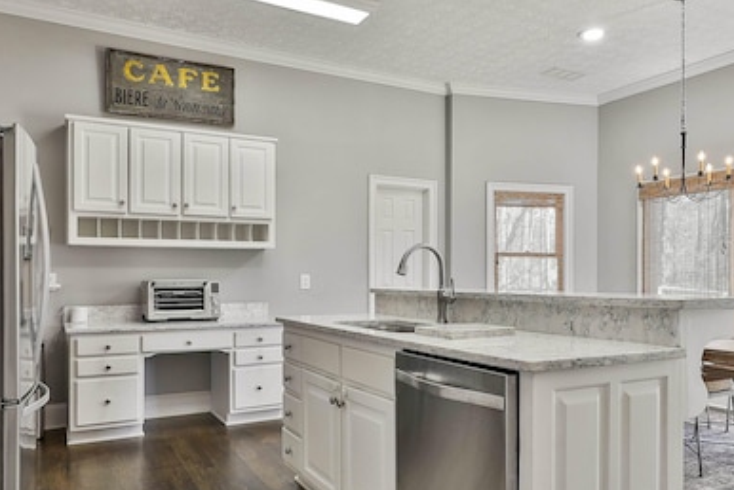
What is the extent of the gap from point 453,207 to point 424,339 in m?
4.24

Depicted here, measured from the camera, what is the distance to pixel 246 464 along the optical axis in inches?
144

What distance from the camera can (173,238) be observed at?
196 inches

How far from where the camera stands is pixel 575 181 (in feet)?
22.3

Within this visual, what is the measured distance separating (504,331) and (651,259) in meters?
4.41

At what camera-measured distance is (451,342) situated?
2096 millimetres

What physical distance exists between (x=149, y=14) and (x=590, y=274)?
512 centimetres

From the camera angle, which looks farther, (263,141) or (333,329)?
(263,141)

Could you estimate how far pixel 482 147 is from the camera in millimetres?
6490

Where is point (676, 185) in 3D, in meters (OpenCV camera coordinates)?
(3.04, -0.58, 5.88)

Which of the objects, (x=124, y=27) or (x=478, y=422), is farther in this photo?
(x=124, y=27)

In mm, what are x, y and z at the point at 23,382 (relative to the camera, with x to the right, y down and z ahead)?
(-1445, 585, 2552)

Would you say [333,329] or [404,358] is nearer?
[404,358]

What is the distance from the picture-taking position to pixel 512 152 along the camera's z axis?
6598 mm

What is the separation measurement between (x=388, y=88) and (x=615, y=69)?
87.6 inches

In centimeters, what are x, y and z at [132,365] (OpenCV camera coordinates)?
(-166, 86, 428)

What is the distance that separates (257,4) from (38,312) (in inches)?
110

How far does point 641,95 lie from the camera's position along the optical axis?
250 inches

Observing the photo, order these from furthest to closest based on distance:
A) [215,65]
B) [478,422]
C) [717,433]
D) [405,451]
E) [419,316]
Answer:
[215,65], [717,433], [419,316], [405,451], [478,422]

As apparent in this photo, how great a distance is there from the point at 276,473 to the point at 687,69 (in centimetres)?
521

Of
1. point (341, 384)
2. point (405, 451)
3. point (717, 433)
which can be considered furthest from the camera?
point (717, 433)

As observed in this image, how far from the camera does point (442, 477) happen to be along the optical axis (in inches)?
75.6

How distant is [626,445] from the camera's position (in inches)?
69.0
